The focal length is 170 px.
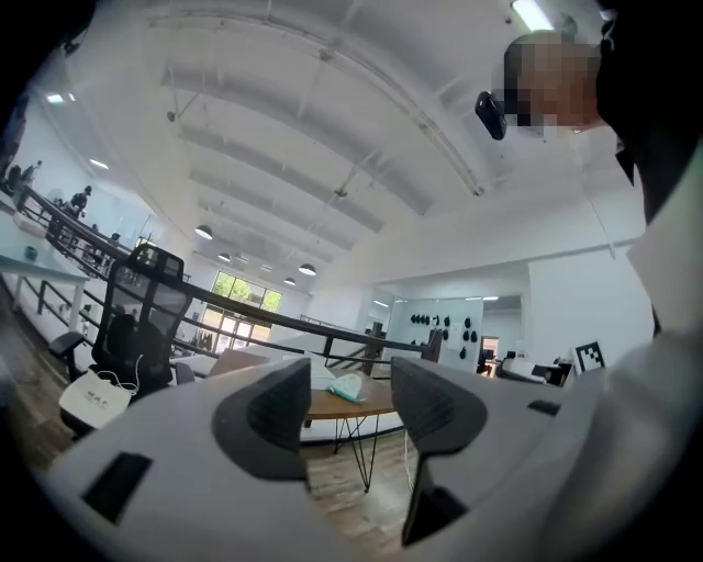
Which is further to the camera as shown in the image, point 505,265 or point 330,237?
point 330,237

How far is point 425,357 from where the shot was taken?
202.2cm

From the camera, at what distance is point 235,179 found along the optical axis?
350.0 centimetres

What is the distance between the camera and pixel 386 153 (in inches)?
89.37

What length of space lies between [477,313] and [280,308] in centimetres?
674.9

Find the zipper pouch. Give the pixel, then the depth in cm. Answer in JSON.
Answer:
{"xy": [346, 386], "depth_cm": 74.5}

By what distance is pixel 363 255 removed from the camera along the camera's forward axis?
4.774m

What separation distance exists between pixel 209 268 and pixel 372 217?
691.5cm

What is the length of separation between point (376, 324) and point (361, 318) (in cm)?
115.1

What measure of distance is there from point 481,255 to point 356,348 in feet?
8.904

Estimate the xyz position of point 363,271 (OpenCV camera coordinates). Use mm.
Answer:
(286, -158, 4443)

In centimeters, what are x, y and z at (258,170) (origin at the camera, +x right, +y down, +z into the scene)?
(-216.0, -246.8, 311.3)

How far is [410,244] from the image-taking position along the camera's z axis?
329.4 cm

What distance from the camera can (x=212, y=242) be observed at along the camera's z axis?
5656mm

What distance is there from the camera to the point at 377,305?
17.760ft

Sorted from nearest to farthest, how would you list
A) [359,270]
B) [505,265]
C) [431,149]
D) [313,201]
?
[505,265], [431,149], [313,201], [359,270]

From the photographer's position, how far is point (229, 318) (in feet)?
21.340

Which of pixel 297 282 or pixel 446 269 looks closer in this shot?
pixel 446 269
